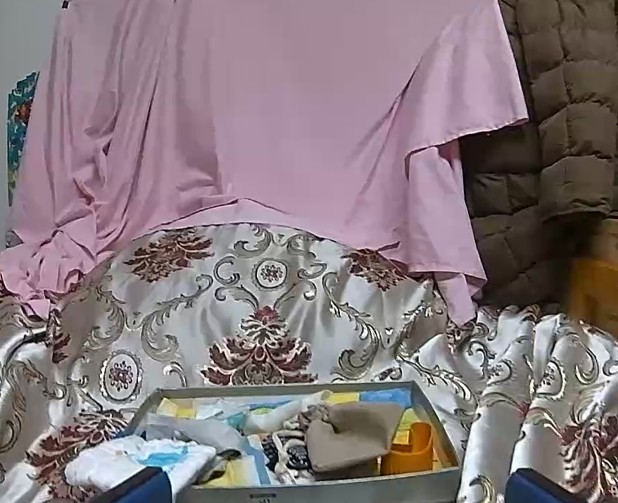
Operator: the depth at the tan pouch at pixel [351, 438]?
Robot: About 47.1 centimeters from the camera.
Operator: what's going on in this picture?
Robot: a shallow tray full of mixed items sits on shiny floral fabric, with a plain cloth draped behind it and the gripper's tips at the bottom edge.
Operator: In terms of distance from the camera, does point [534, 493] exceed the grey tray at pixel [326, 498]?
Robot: nope
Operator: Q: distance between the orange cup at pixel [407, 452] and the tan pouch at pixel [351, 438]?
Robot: ~5.6 centimeters
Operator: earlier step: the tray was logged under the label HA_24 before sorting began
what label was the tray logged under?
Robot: it was HA_24
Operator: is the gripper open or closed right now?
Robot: it's open, with its two tips well apart.
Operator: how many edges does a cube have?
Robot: a cube has 12 edges.
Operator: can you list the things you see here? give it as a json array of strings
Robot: ["pink cloth", "floral patterned fabric", "brown quilted item", "grey tray", "orange cup-like object", "tan fabric item", "white bundle with blue markings", "dark blue gripper tips"]
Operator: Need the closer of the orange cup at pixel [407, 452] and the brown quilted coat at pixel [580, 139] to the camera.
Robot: The orange cup is nearer the lens.
